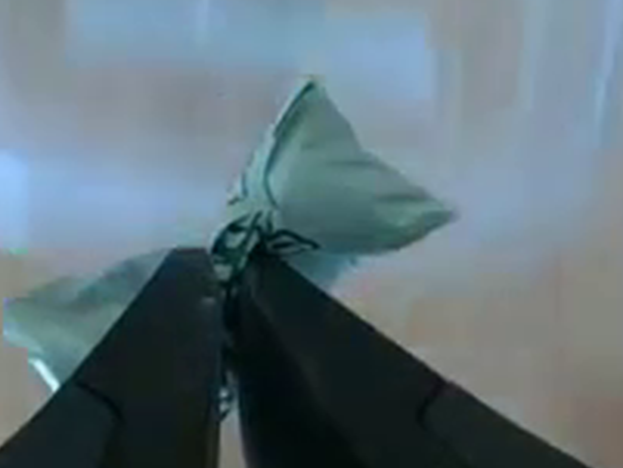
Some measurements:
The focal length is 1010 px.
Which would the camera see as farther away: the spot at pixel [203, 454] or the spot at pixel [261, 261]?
the spot at pixel [261, 261]

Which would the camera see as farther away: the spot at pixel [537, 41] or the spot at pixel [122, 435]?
the spot at pixel [537, 41]

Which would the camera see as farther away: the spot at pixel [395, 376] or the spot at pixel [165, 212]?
the spot at pixel [165, 212]

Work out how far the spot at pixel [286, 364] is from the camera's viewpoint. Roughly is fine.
~8 cm

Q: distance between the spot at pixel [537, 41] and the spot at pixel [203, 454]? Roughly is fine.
~17 cm

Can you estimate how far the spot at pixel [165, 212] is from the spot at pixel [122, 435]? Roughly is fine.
~15 cm

